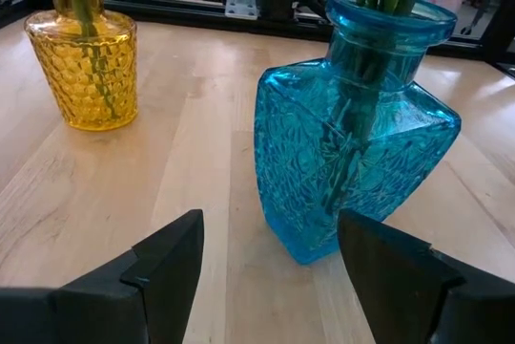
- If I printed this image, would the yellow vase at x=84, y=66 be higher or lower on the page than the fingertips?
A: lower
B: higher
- B
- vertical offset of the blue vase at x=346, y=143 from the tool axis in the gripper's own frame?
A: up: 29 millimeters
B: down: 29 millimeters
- A
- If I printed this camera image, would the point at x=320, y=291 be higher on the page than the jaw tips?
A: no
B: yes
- A
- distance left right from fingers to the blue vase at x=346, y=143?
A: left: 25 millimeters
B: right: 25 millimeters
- B
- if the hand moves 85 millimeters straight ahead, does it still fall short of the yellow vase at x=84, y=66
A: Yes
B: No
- A
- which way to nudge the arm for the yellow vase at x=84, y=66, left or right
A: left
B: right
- A
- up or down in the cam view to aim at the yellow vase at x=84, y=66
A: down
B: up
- B
